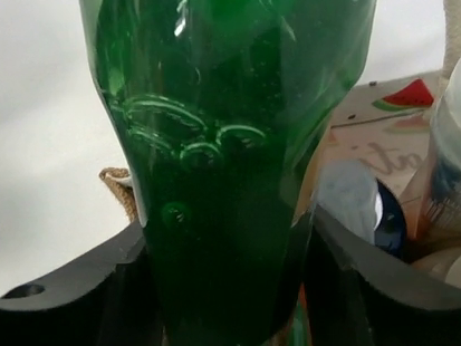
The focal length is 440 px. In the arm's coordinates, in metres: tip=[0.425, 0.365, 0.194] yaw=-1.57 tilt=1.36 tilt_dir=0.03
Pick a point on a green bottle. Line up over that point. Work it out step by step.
Green bottle: at (227, 13)
Where the gripper would land: (234, 209)
Offset right in the picture: about 0.012 m
Offset up in the picture: about -0.002 m
Picture right, in the arm's axes = (cos(yaw), sin(yaw)) = (cos(-1.57), sin(-1.57)) = (0.001, -1.000)
Picture up, in the arm's axes = (-sin(yaw), cos(yaw)) = (1.000, 0.001)
Move = offset right * picture right + offset up * picture up = 0.012 * (0.001, -1.000) + (-0.002) * (1.000, 0.001) = (-0.002, -0.012) m
New position = tip + move = (0.425, 0.365) + (-0.002, -0.012) = (0.423, 0.353) m
Length of the move = sqrt((-0.002)^2 + (-0.012)^2) = 0.012 m
Lined up before the move (within 0.02 m)? 0.012 < 0.02, so yes
